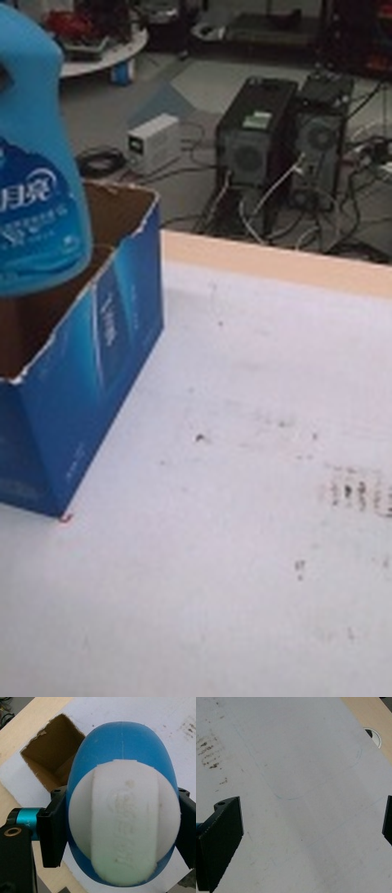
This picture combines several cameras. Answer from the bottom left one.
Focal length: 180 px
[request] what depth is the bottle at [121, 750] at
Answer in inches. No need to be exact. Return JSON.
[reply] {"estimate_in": 3}
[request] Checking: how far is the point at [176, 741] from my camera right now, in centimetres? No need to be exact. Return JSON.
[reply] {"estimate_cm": 42}
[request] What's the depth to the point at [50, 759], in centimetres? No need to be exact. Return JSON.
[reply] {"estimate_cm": 38}
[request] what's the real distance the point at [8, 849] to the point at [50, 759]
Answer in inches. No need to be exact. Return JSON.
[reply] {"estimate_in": 14}
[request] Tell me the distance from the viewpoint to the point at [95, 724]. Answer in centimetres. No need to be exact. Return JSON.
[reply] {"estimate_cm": 44}
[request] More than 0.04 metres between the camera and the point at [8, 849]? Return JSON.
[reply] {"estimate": true}
